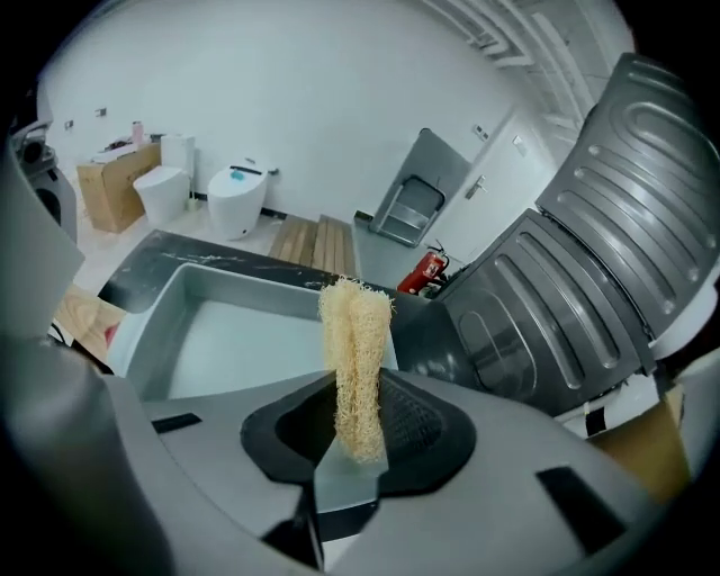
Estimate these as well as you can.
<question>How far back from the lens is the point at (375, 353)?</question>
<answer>Approximately 102 mm.</answer>
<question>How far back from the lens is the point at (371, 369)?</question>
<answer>Approximately 98 mm.</answer>
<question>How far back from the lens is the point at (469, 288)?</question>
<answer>Approximately 531 mm.</answer>
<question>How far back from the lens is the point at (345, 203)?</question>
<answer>Approximately 1710 mm.</answer>
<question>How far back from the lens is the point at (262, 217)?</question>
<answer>Approximately 1581 mm.</answer>
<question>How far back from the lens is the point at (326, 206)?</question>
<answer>Approximately 1707 mm.</answer>
